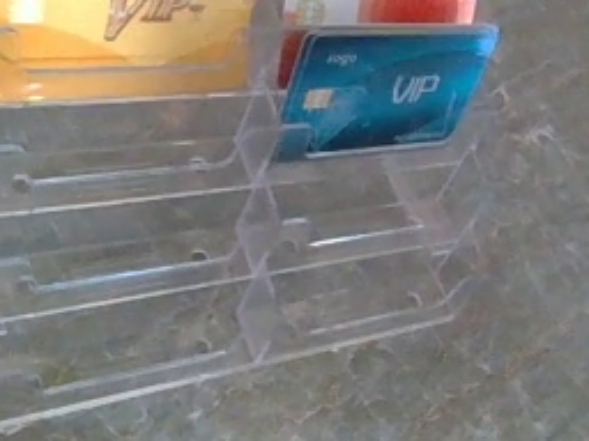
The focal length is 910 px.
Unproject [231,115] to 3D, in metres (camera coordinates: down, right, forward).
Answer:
(-0.036, -0.021, 0.306)

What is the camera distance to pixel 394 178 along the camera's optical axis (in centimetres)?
41.1

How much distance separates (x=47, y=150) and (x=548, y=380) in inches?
9.29

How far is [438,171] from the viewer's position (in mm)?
425

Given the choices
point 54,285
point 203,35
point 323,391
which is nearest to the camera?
point 203,35

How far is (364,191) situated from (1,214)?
0.17m

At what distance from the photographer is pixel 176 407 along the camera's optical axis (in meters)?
0.32

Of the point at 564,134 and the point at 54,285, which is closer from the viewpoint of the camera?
the point at 54,285

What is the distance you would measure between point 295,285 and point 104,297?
0.253 ft

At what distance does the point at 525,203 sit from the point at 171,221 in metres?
0.21

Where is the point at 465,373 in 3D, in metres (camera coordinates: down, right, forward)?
(0.062, 0.071, 0.376)

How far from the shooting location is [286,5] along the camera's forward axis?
306 millimetres

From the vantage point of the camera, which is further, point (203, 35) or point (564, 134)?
point (564, 134)

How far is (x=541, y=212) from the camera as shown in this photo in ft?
1.47

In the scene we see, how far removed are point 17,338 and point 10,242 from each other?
3.2cm

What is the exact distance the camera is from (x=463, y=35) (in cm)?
33.1

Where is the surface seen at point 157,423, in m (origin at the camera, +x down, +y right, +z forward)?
(0.068, -0.046, 0.311)

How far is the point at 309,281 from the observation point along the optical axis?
0.36 metres

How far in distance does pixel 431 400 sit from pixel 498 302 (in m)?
0.07

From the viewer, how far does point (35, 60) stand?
0.882ft

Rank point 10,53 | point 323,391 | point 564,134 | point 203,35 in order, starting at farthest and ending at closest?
1. point 564,134
2. point 323,391
3. point 203,35
4. point 10,53

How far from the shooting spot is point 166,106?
11.58 inches

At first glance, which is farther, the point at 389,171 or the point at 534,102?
the point at 534,102
